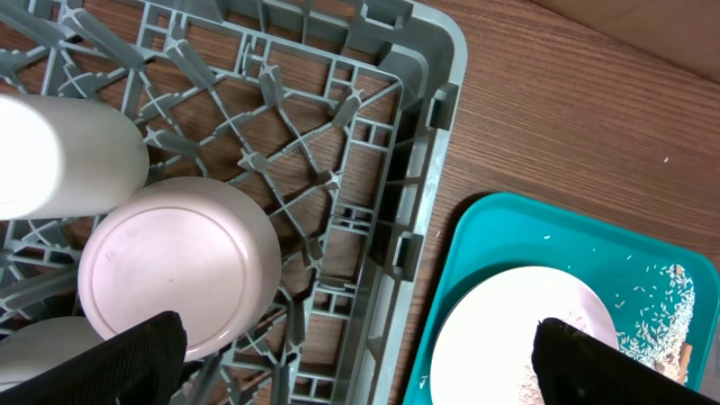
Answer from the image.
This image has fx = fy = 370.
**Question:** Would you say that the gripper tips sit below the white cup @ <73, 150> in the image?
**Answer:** yes

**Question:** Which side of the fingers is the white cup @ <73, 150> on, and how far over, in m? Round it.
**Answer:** 0.14 m left

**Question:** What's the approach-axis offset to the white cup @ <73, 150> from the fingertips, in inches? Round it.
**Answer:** 4 in

